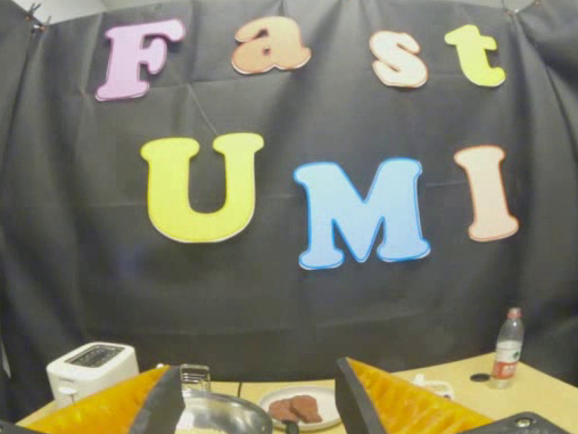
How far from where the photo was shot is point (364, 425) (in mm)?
98

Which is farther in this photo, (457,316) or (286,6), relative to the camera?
(286,6)

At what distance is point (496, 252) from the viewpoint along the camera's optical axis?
3.298ft

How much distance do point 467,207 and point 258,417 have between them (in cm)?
87.4

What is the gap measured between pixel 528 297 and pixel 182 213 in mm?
1096

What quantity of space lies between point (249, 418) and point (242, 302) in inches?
17.53

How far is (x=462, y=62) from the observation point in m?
1.100

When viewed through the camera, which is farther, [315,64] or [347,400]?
[315,64]

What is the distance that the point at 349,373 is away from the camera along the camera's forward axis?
13.9 cm

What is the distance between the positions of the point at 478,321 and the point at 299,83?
1.008 metres

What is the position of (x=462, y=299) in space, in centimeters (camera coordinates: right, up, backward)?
(52.2, -28.7, -98.3)

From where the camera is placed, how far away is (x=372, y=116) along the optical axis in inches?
41.56

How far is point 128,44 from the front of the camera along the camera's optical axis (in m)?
1.061

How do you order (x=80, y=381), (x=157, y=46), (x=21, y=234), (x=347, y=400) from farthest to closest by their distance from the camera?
(x=157, y=46)
(x=21, y=234)
(x=80, y=381)
(x=347, y=400)

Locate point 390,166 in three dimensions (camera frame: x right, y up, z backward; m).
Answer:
(0.303, 0.163, -1.036)

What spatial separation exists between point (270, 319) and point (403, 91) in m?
0.890

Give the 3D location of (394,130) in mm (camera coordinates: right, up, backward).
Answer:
(327, 295, -1054)

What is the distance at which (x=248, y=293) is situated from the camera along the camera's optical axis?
3.202 feet

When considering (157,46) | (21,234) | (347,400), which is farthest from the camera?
(157,46)

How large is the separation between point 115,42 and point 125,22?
0.129 m

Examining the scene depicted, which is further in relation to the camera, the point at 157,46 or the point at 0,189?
the point at 157,46

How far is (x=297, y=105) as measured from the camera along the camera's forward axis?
1.052m

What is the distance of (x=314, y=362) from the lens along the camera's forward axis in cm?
95.8
